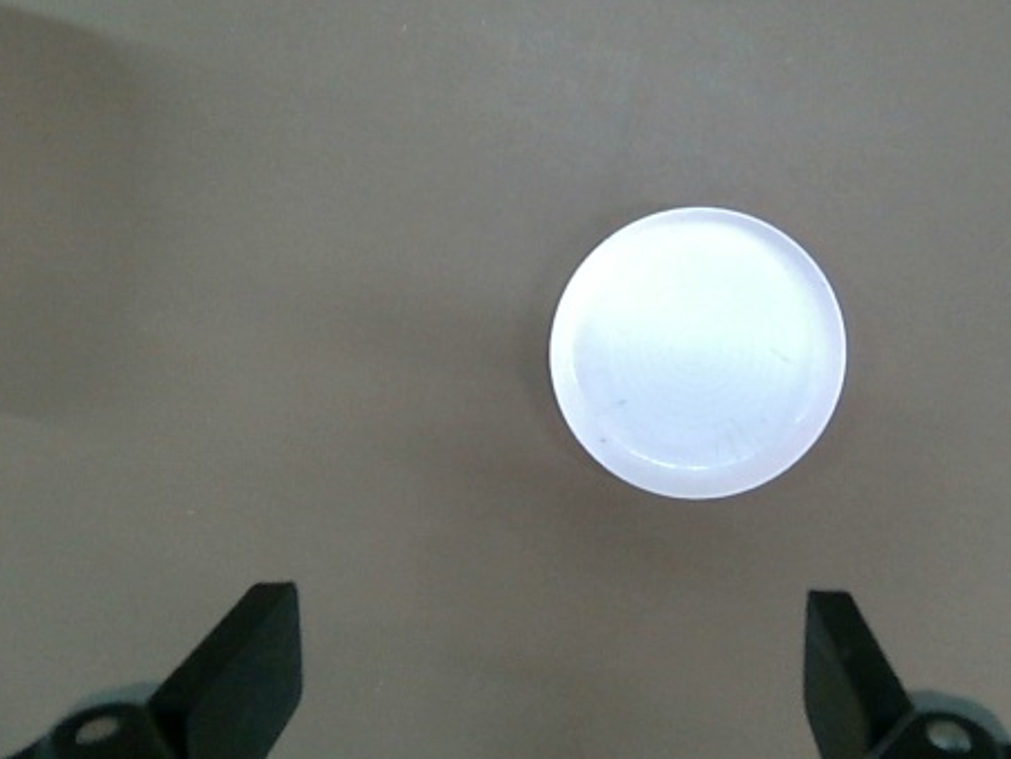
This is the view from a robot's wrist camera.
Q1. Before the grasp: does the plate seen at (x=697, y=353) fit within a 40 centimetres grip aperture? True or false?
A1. True

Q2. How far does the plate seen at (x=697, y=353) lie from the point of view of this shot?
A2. 55.7 centimetres

